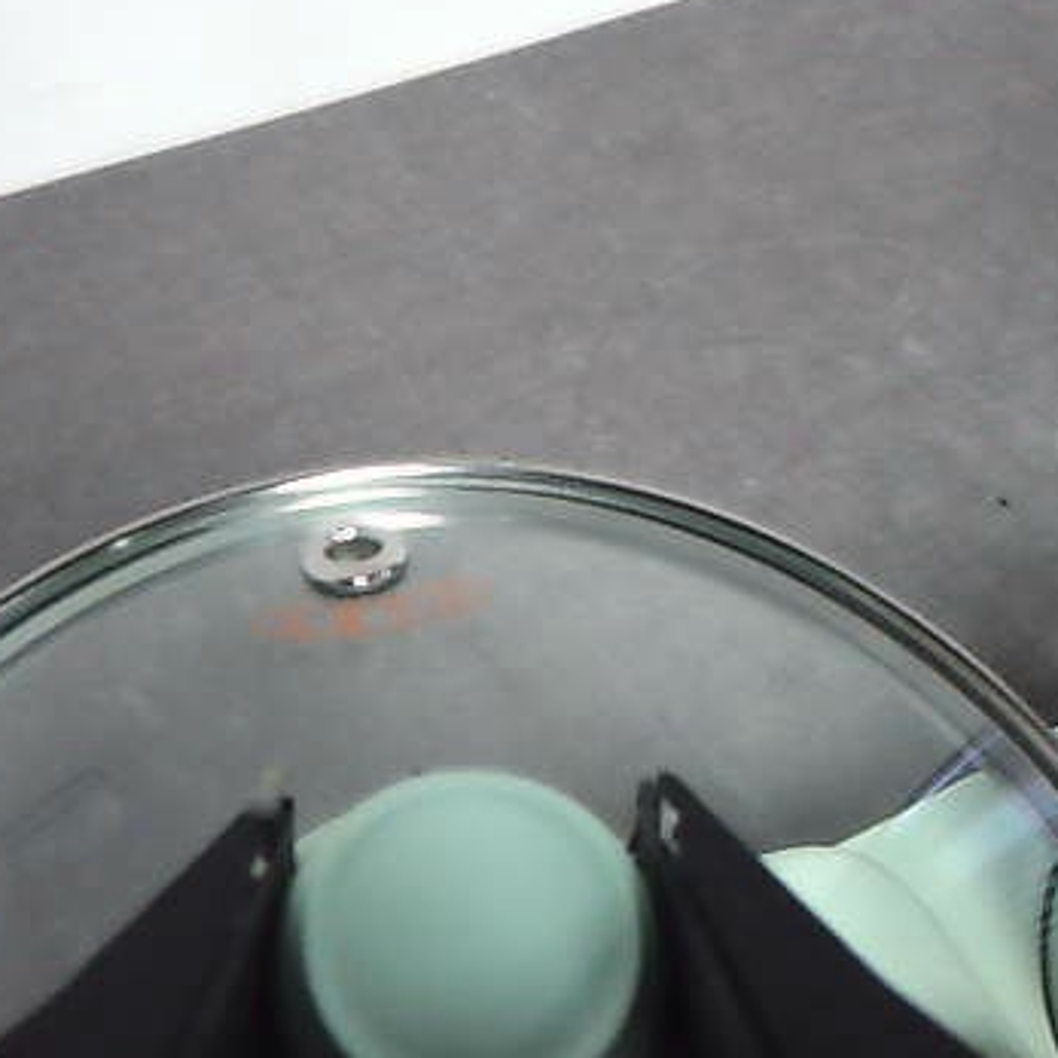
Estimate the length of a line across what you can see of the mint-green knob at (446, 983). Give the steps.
Real size ≈ 2.7 cm
Endpoints: (285, 983), (647, 983)
Size in the image = 647 - 285 = 362 px
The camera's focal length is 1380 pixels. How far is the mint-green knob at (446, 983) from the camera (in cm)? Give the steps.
Depth = focal length · real size / size in the image = 1380 · 2.7 / 362 = 10.3 cm
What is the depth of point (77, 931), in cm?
14.8
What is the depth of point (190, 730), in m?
0.16
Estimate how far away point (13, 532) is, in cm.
44.6
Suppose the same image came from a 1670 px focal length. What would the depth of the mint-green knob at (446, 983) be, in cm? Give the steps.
Depth = focal length · real size / size in the image = 1670 · 2.7 / 362 = 12.5 cm
